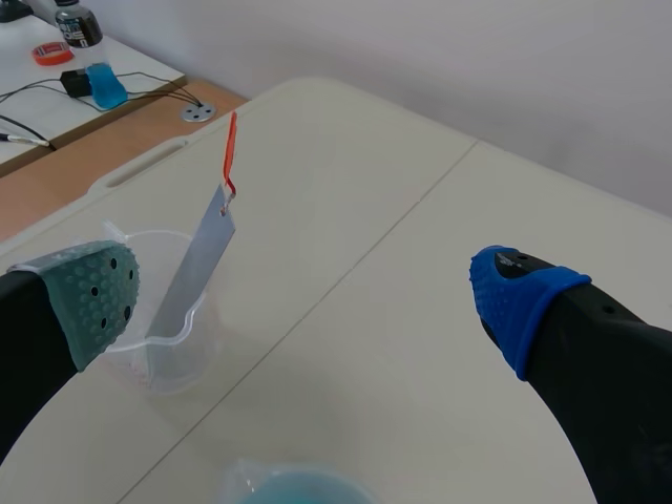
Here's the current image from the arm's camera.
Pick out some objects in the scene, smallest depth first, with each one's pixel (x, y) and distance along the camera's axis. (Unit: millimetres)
1. clear plastic beaker: [166, 363], 248 mm
2. plastic bottle: [79, 26], 771 mm
3. black power adapter: [76, 82], 897 mm
4. red tape roll: [49, 54], 1039 mm

